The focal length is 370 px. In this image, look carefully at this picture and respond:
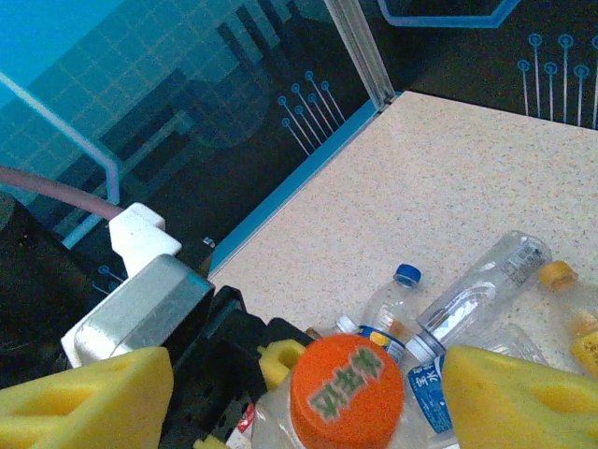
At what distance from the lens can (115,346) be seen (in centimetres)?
10.6

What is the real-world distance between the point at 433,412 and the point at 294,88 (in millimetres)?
594

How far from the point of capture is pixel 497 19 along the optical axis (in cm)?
47.5

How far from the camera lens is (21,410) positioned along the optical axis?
0.063m

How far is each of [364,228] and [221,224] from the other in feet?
1.048

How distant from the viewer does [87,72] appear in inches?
21.05

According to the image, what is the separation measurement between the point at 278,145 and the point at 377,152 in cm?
20.1

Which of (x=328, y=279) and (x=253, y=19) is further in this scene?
(x=253, y=19)

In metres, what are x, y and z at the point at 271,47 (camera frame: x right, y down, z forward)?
(-0.052, -0.325, 0.654)

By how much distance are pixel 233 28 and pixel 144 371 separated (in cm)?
64.8

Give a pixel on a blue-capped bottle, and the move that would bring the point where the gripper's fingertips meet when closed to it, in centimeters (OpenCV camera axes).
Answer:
[397,299], offset (11.4, 5.1, 34.3)

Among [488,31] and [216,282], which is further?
[216,282]

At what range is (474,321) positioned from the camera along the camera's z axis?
1.246 feet

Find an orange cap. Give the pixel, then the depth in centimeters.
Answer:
(345, 391), 9.5 centimeters

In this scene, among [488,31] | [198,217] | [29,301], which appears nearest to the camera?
[29,301]

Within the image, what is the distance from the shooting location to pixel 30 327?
16.9cm

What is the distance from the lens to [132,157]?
617 mm

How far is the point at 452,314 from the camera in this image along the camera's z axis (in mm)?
390

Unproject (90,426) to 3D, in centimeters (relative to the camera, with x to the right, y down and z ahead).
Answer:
(-3.4, 3.2, 5.9)
